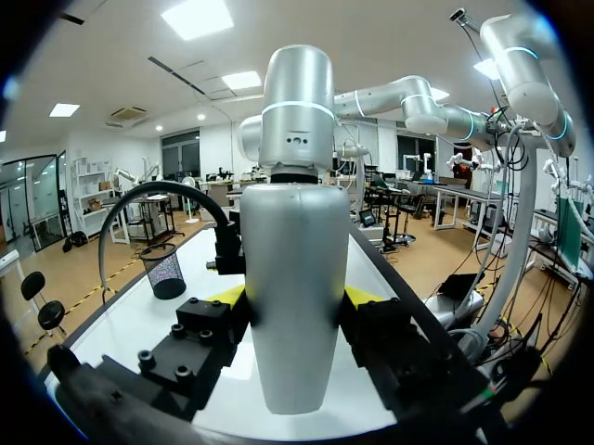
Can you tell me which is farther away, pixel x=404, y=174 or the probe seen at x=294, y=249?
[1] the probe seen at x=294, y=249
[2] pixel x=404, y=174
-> [2]
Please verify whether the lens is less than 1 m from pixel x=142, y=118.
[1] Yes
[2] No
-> [2]
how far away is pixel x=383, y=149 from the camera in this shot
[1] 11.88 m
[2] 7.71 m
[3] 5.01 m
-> [3]
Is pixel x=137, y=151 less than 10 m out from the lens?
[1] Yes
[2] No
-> [1]
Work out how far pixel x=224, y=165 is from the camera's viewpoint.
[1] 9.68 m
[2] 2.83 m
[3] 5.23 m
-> [3]
